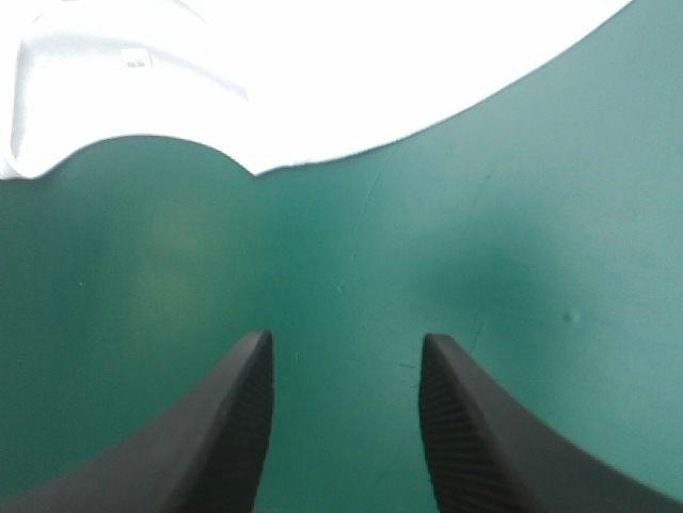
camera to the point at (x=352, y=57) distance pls ~24.5 cm.
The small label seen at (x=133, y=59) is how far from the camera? ~28.1 cm.
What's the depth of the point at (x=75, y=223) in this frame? ~30.3 cm.
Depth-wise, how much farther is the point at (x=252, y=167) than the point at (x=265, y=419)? ~15.2 cm.
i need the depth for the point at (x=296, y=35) ~25.3 cm.
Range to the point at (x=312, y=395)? ~26.2 cm.
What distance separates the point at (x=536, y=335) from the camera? ~22.8 cm.
